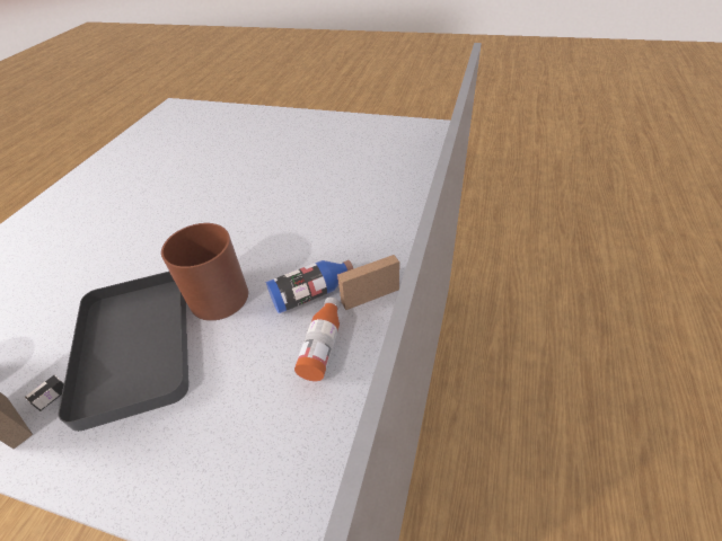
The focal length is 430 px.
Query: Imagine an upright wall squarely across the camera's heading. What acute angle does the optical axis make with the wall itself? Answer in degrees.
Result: 45
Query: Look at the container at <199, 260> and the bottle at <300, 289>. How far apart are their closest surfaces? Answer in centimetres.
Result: 4.8
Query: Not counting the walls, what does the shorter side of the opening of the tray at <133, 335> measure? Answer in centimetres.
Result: 19.6
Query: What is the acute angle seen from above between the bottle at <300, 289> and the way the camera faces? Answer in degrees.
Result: 66
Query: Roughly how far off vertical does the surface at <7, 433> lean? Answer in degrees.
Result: 0
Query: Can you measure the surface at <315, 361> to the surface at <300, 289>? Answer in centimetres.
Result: 16.6
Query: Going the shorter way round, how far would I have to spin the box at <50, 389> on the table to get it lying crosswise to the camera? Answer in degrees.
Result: 54
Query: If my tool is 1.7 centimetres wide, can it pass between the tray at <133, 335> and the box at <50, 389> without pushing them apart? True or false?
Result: false
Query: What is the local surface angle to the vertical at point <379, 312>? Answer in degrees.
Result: 90
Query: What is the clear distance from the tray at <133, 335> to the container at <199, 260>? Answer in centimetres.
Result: 0.8
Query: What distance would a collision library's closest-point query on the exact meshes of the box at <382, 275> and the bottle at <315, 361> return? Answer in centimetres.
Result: 0.9
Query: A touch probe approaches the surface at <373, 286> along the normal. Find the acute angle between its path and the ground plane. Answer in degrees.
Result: 0
